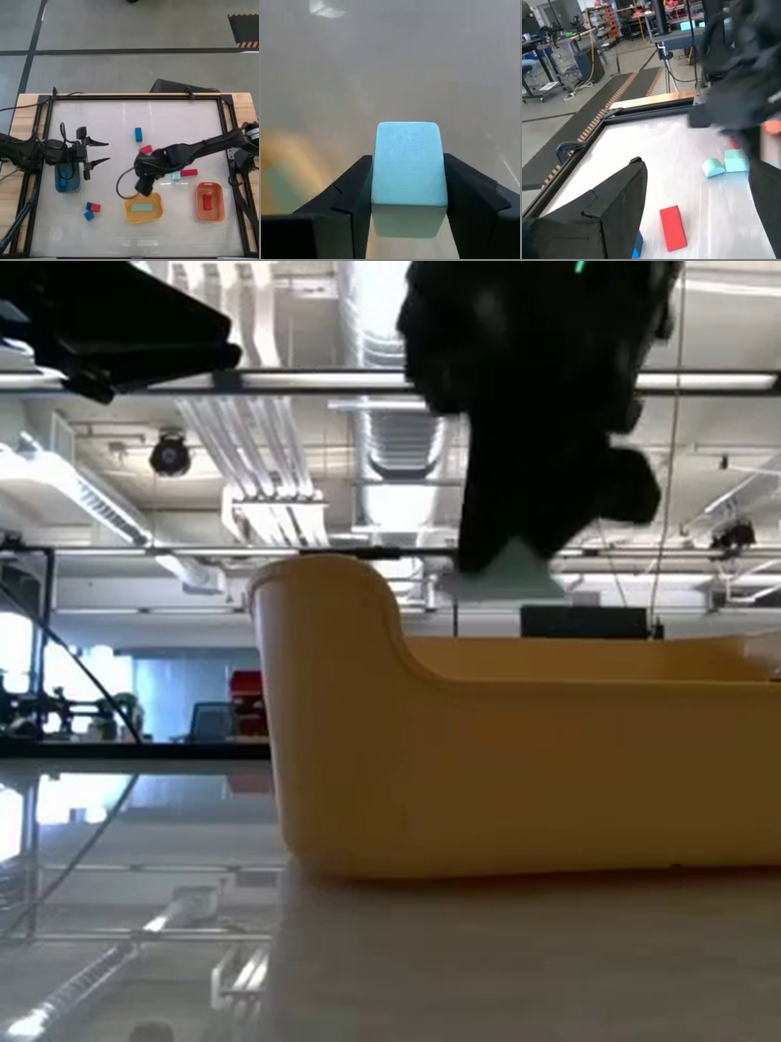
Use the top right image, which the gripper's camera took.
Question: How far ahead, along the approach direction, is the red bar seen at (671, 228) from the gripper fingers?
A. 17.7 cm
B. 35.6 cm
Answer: A.

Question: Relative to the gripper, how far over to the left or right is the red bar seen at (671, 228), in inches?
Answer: Left 0.7 in.

